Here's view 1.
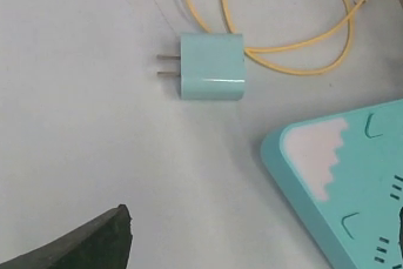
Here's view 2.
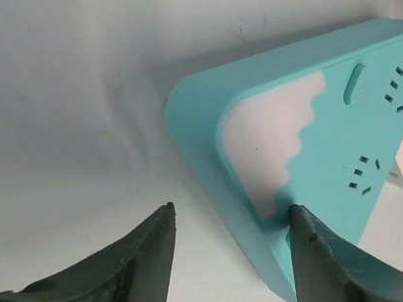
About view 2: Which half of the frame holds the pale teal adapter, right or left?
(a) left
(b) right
(b)
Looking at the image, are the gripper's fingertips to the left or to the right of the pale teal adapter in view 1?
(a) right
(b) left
(b)
